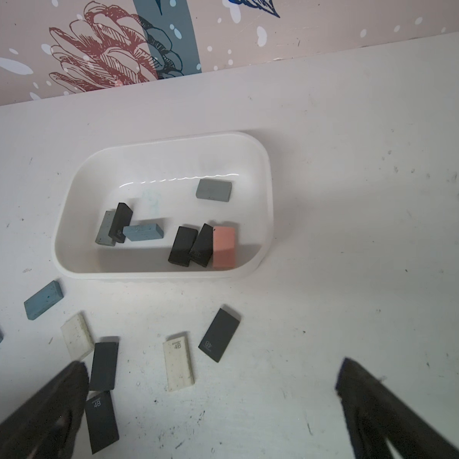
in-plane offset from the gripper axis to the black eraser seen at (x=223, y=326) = Right: 1.2 cm, down: 12.2 cm.
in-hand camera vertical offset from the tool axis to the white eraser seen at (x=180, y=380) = Down: 15.7 cm.
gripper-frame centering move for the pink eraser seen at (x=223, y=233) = Right: 1.3 cm, down: 5.5 cm.
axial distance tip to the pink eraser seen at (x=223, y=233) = 20.8 cm.
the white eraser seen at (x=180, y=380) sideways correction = Left: 3.2 cm.
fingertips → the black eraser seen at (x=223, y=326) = 18.6 cm.
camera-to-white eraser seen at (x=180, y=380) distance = 26.1 cm.
